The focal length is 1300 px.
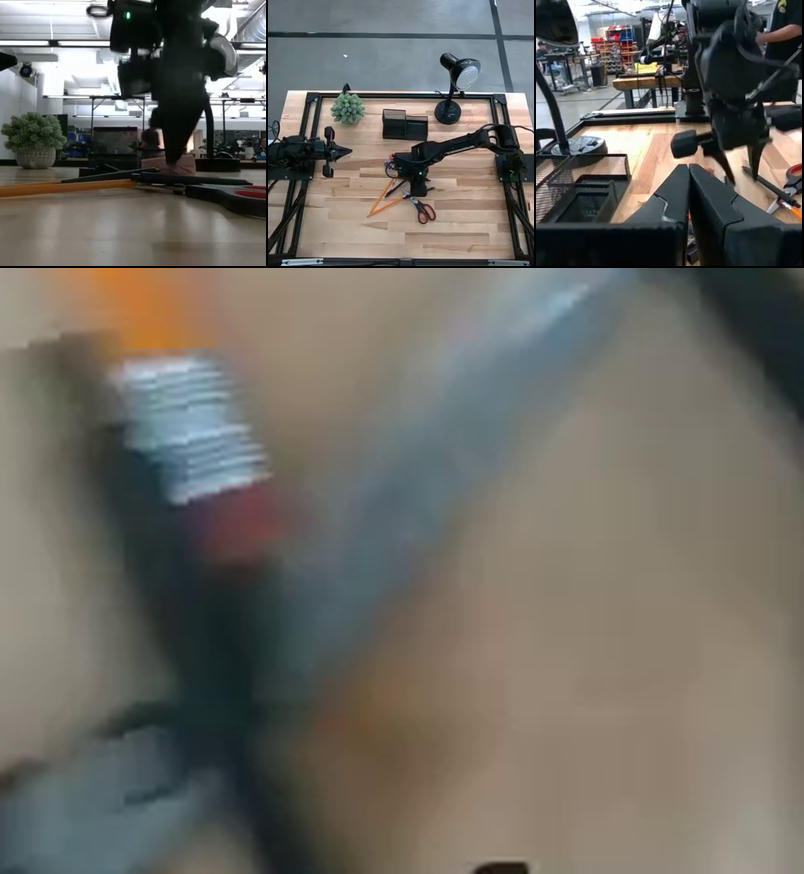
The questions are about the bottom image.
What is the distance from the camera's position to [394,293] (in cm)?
14.2

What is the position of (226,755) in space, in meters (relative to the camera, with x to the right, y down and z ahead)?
(-0.019, 0.020, 0.147)

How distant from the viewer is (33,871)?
156 millimetres

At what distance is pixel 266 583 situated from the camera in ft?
0.48

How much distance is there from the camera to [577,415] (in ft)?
0.45

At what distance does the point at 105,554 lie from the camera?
6.09 inches

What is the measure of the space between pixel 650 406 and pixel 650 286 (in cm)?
1.2

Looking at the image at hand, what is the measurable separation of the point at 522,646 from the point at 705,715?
0.83 inches

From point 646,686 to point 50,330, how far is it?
0.08 metres

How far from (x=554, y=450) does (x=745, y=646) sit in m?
0.03

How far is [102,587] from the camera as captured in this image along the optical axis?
0.16 m

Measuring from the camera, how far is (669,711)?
0.444ft

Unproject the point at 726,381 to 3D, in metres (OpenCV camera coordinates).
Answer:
(0.033, -0.019, 0.130)

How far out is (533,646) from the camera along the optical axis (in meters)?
0.14

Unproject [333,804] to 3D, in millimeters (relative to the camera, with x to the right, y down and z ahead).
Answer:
(-7, 27, 151)

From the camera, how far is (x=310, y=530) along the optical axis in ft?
0.48
